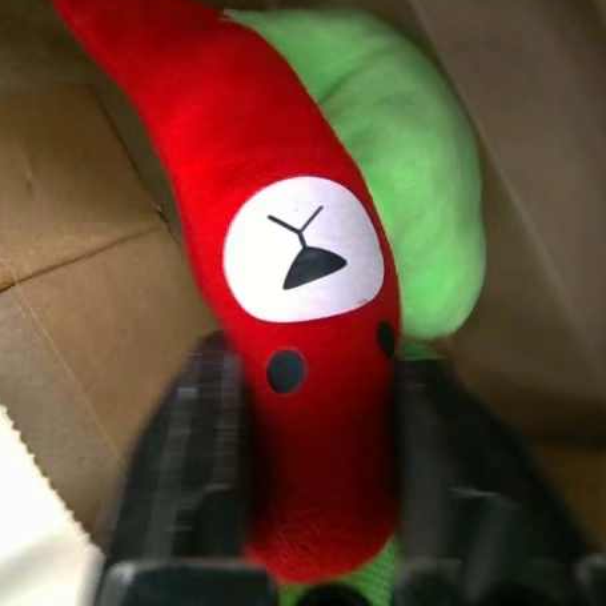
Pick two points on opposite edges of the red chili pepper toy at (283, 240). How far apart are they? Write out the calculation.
Physical size ≈ 3.1 cm
Edges: (194, 272), (373, 209)
Apparent size = sqrt((373 - 194)^2 + (272 - 209)^2) = 190 px
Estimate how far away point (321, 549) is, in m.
0.08
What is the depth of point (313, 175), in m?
0.08
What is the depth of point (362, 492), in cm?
7.8
